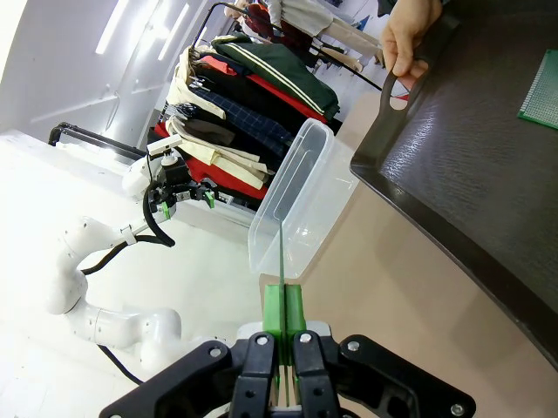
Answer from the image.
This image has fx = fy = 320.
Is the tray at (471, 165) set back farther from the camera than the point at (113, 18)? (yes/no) No
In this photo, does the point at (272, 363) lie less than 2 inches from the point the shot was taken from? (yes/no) No
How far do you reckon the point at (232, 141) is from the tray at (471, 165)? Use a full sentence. Measured point to point, the point at (232, 141) and the tray at (471, 165) are 63 inches apart.
